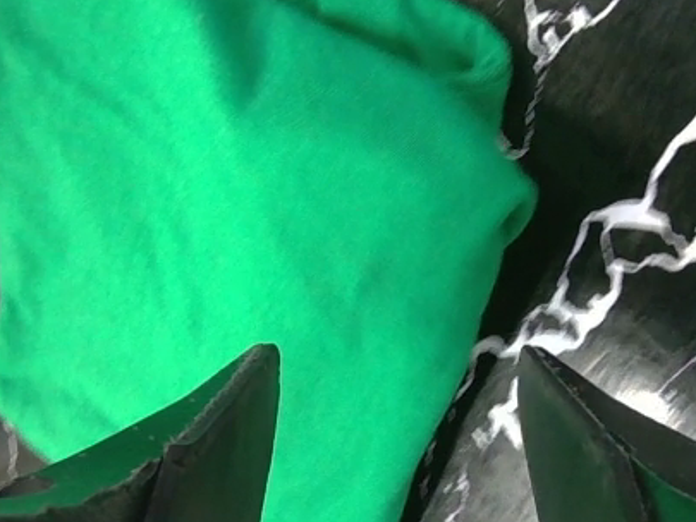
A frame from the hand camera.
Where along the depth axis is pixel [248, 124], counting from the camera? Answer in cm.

18.1 centimetres, roughly.

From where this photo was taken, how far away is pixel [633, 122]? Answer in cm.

It's roughly 16.6 centimetres from the lens.

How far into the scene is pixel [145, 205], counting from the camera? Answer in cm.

I'd say 24.4 centimetres.

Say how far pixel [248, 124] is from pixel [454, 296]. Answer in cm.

Straight line: 7.1 centimetres.

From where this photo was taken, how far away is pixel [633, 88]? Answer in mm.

That's 165 millimetres.

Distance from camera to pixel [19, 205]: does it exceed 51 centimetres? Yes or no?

No

